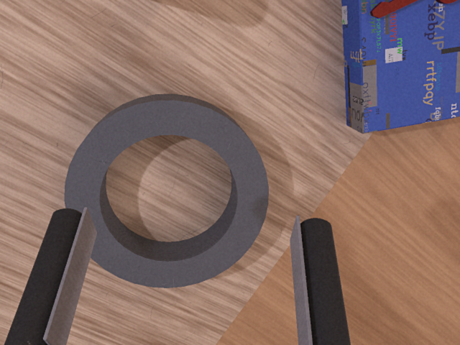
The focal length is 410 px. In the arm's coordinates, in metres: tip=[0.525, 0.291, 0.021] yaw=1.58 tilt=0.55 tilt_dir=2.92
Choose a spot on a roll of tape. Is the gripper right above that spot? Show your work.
Roll of tape: pixel (170, 256)
Where the gripper would land: (182, 135)
Gap right in the picture ~ -0.007 m
Gap up in the picture ~ -0.070 m
Picture right, in the arm's axes = (cos(yaw), sin(yaw)) = (cos(1.58), sin(1.58)) = (-0.009, 1.000)
Picture up, in the arm's axes = (-sin(yaw), cos(yaw)) = (-1.000, -0.009)
Move = gap right * picture right + gap up * picture up = -0.007 * (-0.009, 1.000) + (-0.070) * (-1.000, -0.009) = (0.070, -0.006) m
New position = tip + move = (0.525, 0.291) + (0.070, -0.006) = (0.595, 0.285) m
Length of the move = sqrt(0.070**2 + (-0.006)**2) = 0.070 m
Lined up (within 0.02 m)? 0.070 >= 0.02, so no
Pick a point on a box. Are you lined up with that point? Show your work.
Box: pixel (400, 64)
Where the gripper would land: (182, 135)
Gap right in the picture ~ 0.116 m
Gap up in the picture ~ 0.046 m
Picture right, in the arm's axes = (cos(yaw), sin(yaw)) = (cos(1.58), sin(1.58)) = (-0.009, 1.000)
Picture up, in the arm's axes = (-sin(yaw), cos(yaw)) = (-1.000, -0.009)
Move = gap right * picture right + gap up * picture up = 0.116 * (-0.009, 1.000) + 0.046 * (-1.000, -0.009) = (-0.047, 0.116) m
New position = tip + move = (0.525, 0.291) + (-0.047, 0.116) = (0.478, 0.407) m
Length of the move = sqrt((-0.047)**2 + 0.116**2) = 0.125 m
Lined up (within 0.02 m)? 0.125 >= 0.02, so no
